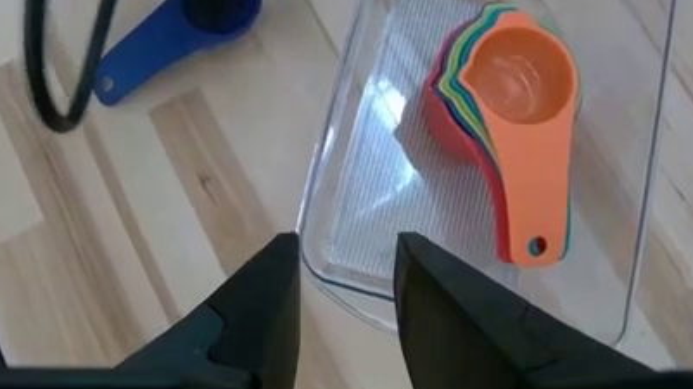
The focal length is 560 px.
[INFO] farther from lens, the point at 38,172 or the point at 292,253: point at 38,172
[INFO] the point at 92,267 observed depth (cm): 34.0
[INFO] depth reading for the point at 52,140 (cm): 34.8
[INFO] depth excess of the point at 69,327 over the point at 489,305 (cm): 25.6
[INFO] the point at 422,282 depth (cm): 8.8
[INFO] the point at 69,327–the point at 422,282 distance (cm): 31.2
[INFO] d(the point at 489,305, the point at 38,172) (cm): 34.7
